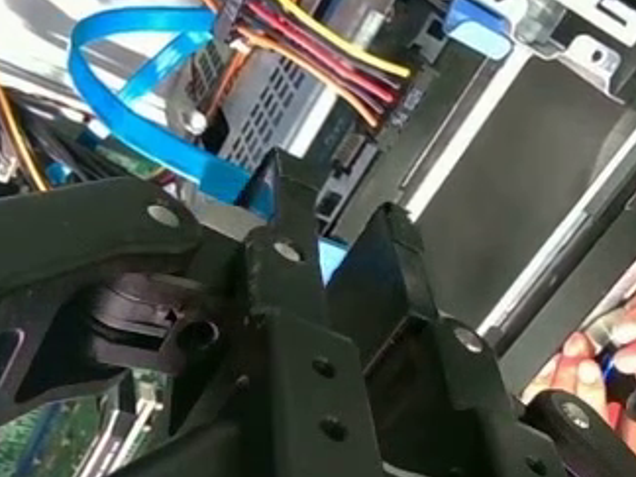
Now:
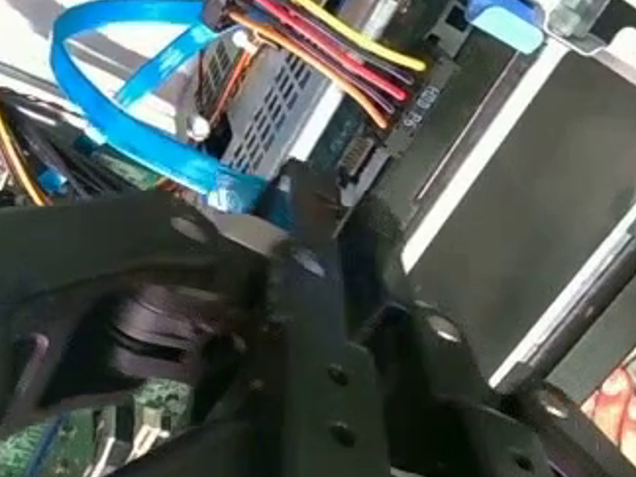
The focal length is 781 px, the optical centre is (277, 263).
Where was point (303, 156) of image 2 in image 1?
[300, 150]
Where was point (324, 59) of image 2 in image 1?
[321, 67]
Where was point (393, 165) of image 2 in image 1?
[381, 158]
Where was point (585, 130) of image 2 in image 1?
[546, 119]
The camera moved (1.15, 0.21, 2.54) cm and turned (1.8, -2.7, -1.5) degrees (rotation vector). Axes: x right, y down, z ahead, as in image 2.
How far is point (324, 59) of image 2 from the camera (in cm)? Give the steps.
Same point in image 1: (321, 67)
Lens distortion: small
Corrected for the turn = (321, 67) rotated by (-1.8, 2.7, 1.5) degrees = (362, 94)
Parallax in x = 362 - 324 = 38 px
Pixels from centre = 362 - 277 = 85 px
Depth = (focal length × move right - pixels from centre × move ahead) / parallax = (781 × 1.15 - 85 × 2.54) / 38 = (898.15 - 215.9) / 38 = 682.25 / 38 = 18.0 cm
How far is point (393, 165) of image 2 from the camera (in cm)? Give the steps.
Same point in image 1: (381, 158)
Lens distortion: small
Corrected for the turn = (381, 158) rotated by (-1.8, 2.7, 1.5) degrees = (421, 185)
Parallax in x = 421 - 393 = 28 px
Pixels from centre = 421 - 277 = 144 px
Depth = (focal length × move right - pixels from centre × move ahead) / parallax = (781 × 1.15 - 144 × 2.54) / 28 = (898.15 - 365.76) / 28 = 532.39 / 28 = 19.0 cm
